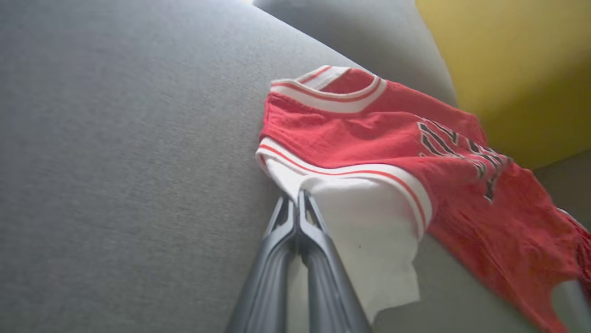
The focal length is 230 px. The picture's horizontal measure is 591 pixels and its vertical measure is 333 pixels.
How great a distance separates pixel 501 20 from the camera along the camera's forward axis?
23.19 inches

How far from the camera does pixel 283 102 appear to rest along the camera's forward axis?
17.2 centimetres

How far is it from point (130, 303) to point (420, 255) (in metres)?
0.198

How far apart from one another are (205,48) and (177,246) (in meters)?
0.155

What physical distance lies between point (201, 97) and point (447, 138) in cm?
22.7

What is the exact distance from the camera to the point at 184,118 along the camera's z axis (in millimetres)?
147

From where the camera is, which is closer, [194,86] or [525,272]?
[194,86]

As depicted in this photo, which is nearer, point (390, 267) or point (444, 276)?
point (390, 267)

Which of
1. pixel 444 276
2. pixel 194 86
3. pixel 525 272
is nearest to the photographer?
pixel 194 86

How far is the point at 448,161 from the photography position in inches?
6.90

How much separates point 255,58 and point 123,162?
14.2cm

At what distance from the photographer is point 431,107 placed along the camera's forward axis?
0.825 ft

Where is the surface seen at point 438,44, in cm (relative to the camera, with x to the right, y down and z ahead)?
(49.6, -39.7, 75.3)

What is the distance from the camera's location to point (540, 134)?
545 mm

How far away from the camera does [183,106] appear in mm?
150

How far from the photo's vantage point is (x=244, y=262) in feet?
0.404

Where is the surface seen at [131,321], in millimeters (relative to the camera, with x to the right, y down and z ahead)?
(-70, 70, 93)

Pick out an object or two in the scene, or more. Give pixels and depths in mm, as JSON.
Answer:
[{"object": "white sleeve", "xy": [369, 217], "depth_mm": 131}]
